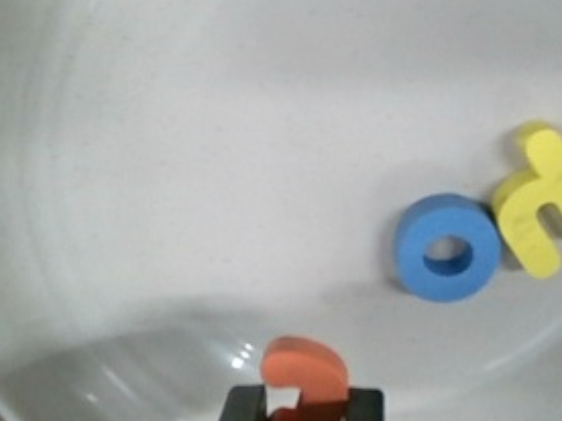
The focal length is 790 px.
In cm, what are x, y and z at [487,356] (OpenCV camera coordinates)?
(5.3, 3.8, 20.1)

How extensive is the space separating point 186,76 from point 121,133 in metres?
0.019

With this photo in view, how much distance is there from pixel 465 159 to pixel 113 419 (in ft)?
0.344

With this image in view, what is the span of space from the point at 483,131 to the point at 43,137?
3.81 inches

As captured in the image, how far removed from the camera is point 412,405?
207 millimetres

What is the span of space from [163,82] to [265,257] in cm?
4.8

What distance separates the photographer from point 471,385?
0.205 meters

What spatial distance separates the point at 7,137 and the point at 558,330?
0.138 metres

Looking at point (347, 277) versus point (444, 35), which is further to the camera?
point (347, 277)

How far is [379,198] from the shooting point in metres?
0.184

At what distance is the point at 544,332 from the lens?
7.81 inches

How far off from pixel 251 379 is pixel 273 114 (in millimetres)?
69

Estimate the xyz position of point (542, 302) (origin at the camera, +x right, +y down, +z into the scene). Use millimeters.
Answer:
(66, 23, 195)

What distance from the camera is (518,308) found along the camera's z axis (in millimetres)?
196

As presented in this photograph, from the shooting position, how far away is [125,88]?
17.3 centimetres

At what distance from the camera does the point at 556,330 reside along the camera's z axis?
0.198 metres

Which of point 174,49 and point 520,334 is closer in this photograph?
point 174,49

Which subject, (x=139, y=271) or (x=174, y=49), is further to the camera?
(x=139, y=271)

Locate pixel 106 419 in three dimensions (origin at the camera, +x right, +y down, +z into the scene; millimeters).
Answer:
(-41, 50, 197)

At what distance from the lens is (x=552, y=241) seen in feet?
0.616

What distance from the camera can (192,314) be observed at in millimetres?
196
